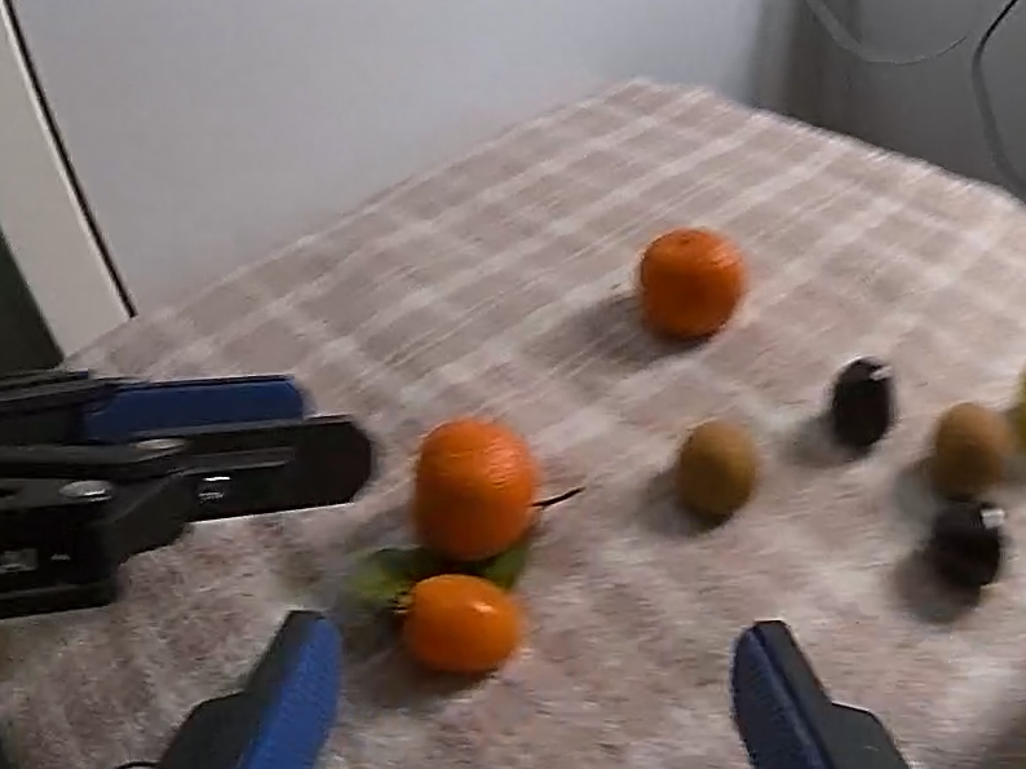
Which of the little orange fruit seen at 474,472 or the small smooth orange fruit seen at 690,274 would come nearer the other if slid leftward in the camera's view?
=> The small smooth orange fruit.
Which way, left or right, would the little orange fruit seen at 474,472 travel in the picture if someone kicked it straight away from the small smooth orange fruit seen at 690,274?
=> Left.
